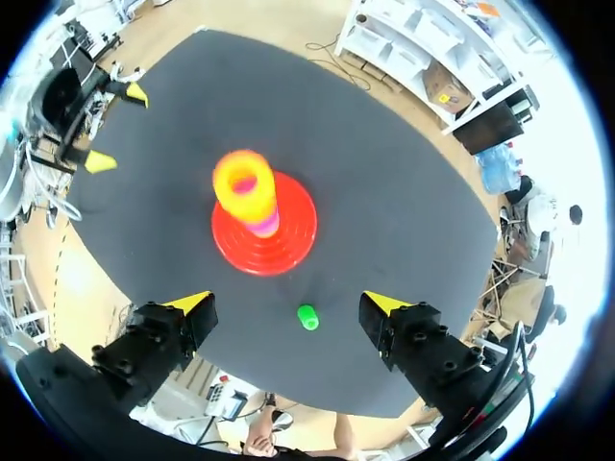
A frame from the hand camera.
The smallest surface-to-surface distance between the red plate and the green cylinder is 7 centimeters.
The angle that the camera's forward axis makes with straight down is 10 degrees.
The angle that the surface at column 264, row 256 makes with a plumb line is 88 degrees.
